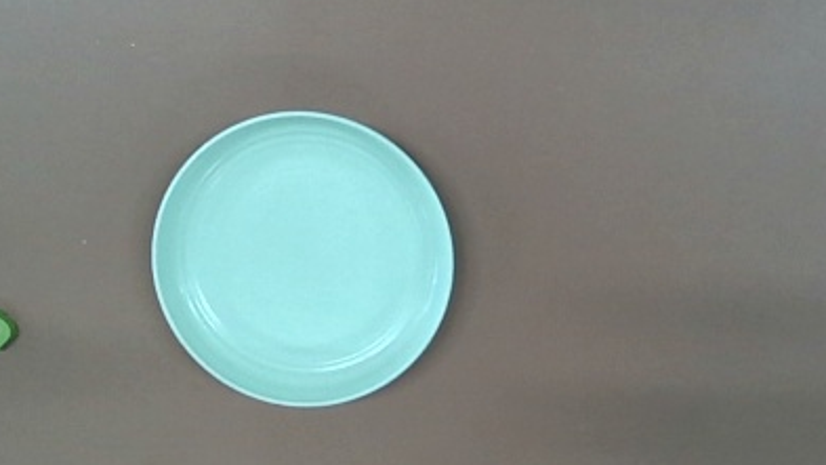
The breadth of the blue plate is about 7.8 inches.
